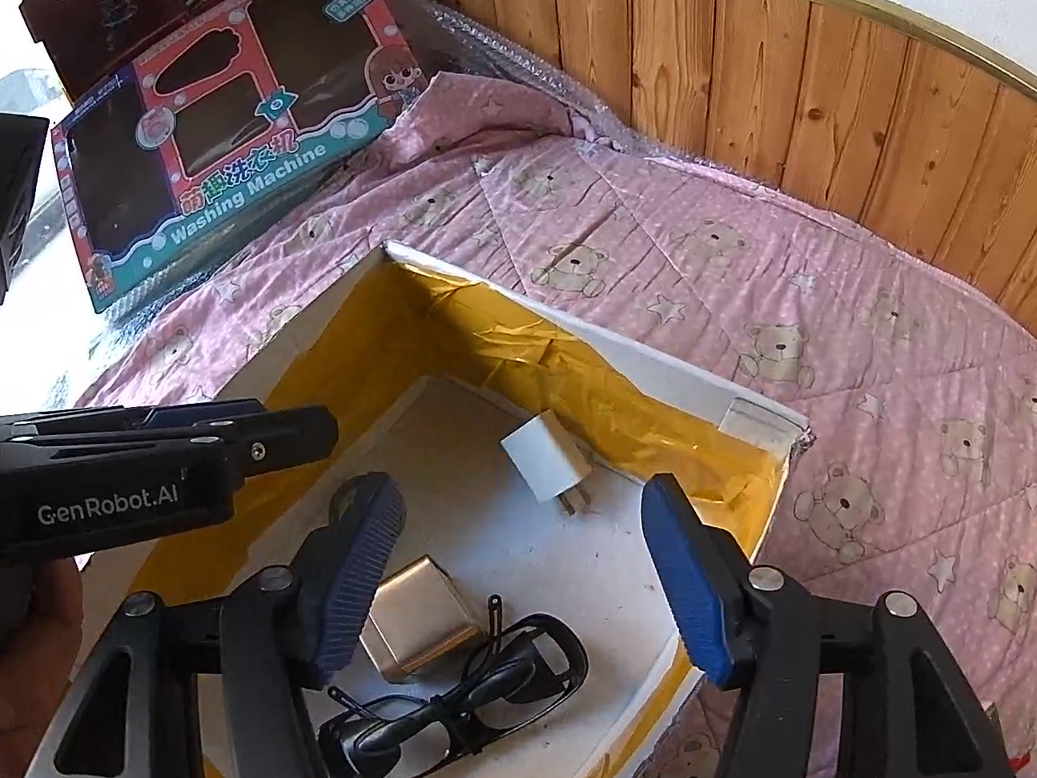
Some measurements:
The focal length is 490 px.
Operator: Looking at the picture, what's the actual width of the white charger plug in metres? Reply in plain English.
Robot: My estimate is 0.035 m.
